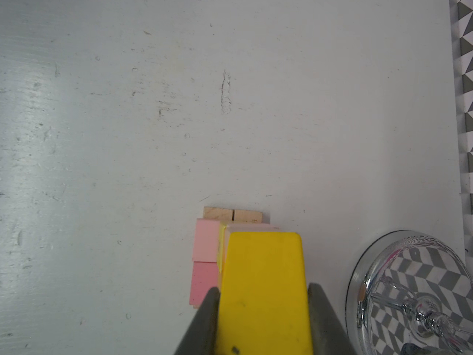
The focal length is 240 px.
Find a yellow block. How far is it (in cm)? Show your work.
Pixel: (264, 337)
Endpoints: (220, 300), (307, 301)
Span in pixels = sqrt((307 - 220)**2 + (301 - 300)**2) = 87 px
True span ~ 3.0 cm
Depth = focal length * true span / span in pixels = 240 * 3.0 / 87 = 8.3 cm
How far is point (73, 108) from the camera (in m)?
0.209
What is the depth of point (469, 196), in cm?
31.3
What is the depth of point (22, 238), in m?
0.189
